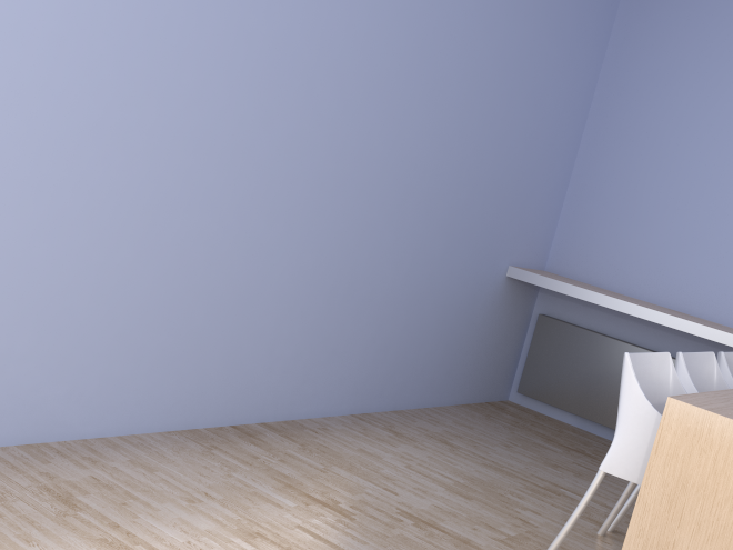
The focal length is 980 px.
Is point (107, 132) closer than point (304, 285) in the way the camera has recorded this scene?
Yes

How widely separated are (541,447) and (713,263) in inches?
56.4

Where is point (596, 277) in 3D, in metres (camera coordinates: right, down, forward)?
(1.37, 0.01, 5.80)

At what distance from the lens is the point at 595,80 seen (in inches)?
231

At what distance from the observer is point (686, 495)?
3082mm

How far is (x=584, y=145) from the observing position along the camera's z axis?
5.90 meters

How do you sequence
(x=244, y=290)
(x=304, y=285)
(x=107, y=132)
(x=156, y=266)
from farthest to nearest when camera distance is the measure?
(x=304, y=285), (x=244, y=290), (x=156, y=266), (x=107, y=132)

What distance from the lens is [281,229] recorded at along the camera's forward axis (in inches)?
160

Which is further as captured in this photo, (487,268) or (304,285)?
(487,268)

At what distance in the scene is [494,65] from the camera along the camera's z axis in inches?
195

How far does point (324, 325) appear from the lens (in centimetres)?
445

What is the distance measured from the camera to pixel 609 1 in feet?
18.8

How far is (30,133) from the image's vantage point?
3.07 meters

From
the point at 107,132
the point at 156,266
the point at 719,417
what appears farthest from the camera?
the point at 156,266

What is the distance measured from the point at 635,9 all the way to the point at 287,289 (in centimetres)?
296

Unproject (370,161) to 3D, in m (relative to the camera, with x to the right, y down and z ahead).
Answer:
(0.02, -0.50, 4.39)

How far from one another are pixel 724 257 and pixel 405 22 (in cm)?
231

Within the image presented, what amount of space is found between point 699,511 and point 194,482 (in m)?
1.68

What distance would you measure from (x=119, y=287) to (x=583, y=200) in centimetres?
326

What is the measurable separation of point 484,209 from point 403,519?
219 centimetres

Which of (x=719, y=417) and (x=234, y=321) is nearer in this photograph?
(x=719, y=417)

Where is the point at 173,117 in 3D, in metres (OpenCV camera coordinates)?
(-0.66, -0.54, 3.48)

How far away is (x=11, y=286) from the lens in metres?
3.16
